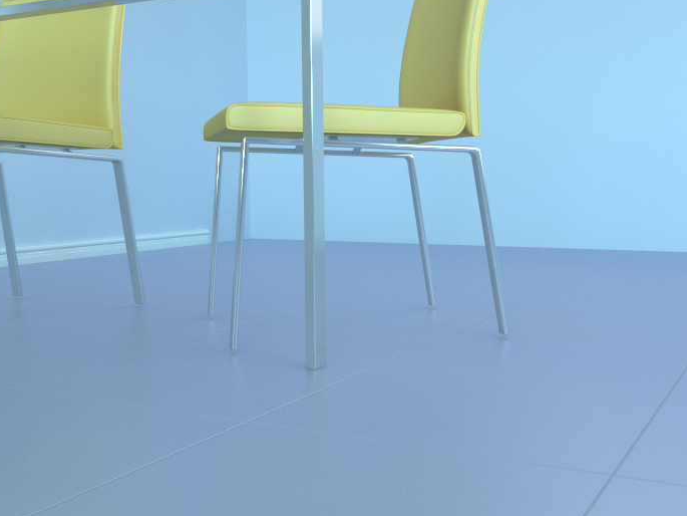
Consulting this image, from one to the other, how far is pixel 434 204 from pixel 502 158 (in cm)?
34

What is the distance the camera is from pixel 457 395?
42.8 inches

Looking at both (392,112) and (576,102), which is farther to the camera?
(576,102)

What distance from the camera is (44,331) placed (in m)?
1.57

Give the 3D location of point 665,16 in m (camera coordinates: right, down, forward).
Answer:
(1.11, -0.83, 3.08)

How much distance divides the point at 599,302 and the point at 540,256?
112cm

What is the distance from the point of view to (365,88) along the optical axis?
3.71m

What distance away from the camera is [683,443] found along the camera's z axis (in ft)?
2.90

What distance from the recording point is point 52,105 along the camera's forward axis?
1.86 metres

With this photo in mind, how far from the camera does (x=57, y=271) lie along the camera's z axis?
2640 mm

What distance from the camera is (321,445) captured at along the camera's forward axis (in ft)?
2.90

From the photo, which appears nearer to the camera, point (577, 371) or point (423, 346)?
point (577, 371)

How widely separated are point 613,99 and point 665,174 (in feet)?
1.06

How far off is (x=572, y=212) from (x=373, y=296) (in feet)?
5.03

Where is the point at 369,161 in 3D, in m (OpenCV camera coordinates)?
(0.11, -0.40, 3.73)

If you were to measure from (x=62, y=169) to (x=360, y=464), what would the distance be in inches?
97.4

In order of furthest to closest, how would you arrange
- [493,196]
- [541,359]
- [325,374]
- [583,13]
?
[493,196]
[583,13]
[541,359]
[325,374]

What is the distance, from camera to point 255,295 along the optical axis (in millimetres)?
2043

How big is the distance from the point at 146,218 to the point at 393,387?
2469mm

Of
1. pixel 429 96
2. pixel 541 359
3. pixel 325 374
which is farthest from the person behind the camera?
pixel 429 96

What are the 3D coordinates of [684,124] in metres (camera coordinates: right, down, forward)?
(1.17, -0.46, 3.08)

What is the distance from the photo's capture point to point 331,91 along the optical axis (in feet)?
12.4

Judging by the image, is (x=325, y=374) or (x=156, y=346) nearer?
(x=325, y=374)
